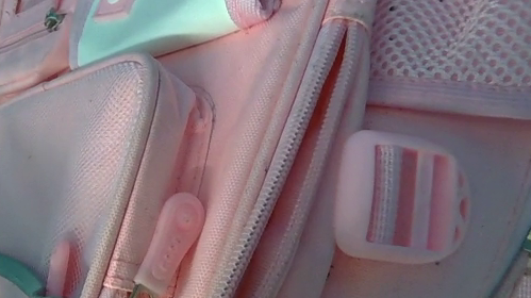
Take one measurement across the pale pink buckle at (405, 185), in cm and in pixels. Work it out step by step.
Actual span ≈ 3.4 cm
Endpoints: (396, 261), (411, 136)
Span in pixels = sqrt((411 - 396)^2 + (261 - 136)^2) = 126 px
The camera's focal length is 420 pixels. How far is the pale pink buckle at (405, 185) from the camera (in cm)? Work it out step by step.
Depth = focal length * actual span / span in pixels = 420 * 3.4 / 126 = 11.3 cm
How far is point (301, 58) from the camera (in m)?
0.12
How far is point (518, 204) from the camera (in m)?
0.13
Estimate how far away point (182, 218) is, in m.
0.13
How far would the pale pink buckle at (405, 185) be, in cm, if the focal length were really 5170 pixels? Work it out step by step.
Depth = focal length * actual span / span in pixels = 5170 * 3.4 / 126 = 139.5 cm
